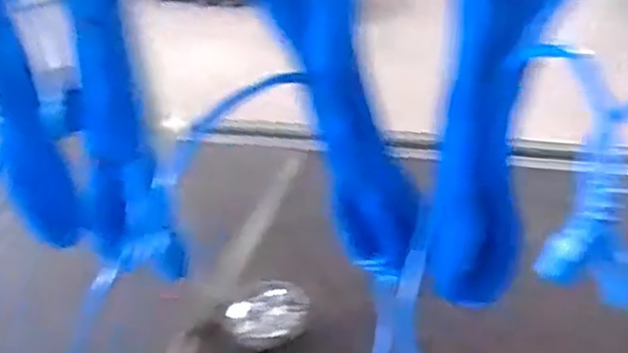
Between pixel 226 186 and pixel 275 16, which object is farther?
pixel 226 186

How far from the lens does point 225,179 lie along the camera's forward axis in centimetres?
115.1

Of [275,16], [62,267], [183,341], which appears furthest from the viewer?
[183,341]

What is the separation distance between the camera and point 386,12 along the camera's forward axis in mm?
520

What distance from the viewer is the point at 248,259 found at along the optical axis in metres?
1.172

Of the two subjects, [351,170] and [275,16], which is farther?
[351,170]

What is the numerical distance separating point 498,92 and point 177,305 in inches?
28.56

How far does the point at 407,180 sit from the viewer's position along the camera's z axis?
595 mm

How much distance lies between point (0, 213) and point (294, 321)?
40.0 cm

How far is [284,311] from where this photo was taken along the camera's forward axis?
1.036 metres

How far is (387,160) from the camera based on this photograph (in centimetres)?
58.9

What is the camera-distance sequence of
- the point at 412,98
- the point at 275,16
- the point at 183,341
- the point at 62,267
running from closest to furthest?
the point at 275,16 < the point at 412,98 < the point at 62,267 < the point at 183,341

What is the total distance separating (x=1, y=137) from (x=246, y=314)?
46.6 centimetres

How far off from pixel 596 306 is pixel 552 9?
63.4 centimetres

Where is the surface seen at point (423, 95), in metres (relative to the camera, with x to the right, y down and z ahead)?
(0.085, -0.063, 0.559)

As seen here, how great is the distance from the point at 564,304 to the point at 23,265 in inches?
27.36

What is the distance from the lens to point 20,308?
0.893 metres

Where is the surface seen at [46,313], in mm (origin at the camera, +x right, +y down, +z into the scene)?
(-319, 162, 913)

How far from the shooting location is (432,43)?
1.765 ft

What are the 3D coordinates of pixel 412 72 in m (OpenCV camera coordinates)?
(0.075, -0.079, 0.549)

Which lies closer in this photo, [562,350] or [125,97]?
[125,97]

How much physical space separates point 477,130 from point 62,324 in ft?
2.044

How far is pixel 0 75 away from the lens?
0.636 metres
